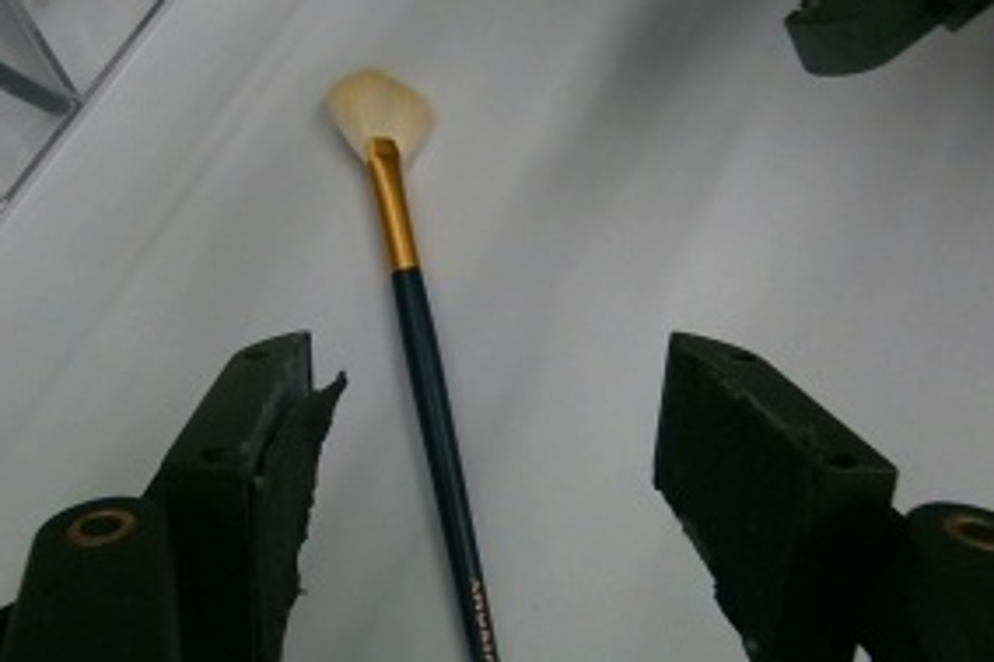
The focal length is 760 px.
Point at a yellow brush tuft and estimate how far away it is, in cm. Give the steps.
Position in the image: (379, 106)
Edge pixels: (344, 80), (416, 152)
Size in pixels = √((416 − 344)² + (152 − 80)²) = 102 px
Actual size ≈ 2.5 cm
Depth = focal length × actual size ÷ size in pixels = 760 × 2.5 ÷ 102 = 18.6 cm
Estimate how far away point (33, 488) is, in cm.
16.9
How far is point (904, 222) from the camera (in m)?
0.199
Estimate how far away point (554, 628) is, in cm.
16.8
